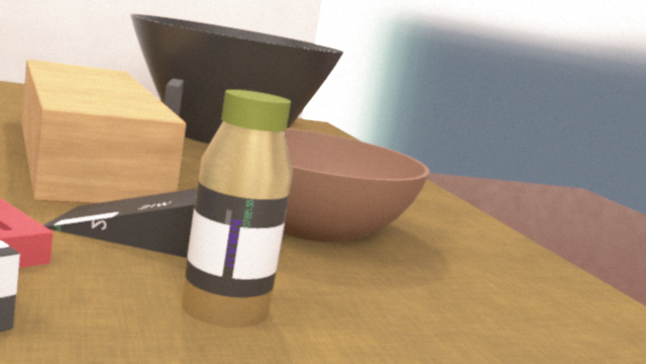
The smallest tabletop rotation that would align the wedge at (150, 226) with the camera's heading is 86°.
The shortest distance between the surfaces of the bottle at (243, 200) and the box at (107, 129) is 140 millimeters.
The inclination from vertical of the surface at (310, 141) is 12°.
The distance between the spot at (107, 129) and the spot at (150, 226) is 93 millimeters.
